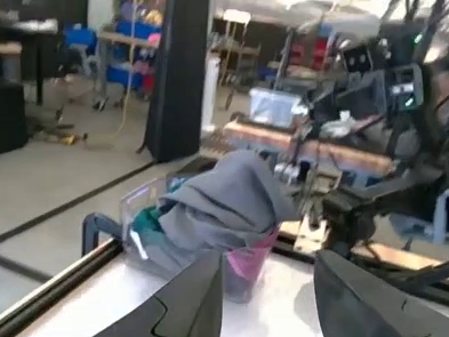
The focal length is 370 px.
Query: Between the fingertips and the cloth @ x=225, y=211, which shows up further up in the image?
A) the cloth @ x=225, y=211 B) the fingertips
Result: A
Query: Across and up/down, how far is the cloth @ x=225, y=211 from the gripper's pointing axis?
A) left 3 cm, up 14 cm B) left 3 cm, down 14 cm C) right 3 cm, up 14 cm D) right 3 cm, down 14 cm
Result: B
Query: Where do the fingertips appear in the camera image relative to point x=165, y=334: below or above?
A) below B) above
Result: B
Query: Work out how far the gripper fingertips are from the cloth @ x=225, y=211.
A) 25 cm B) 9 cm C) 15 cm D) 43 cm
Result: D
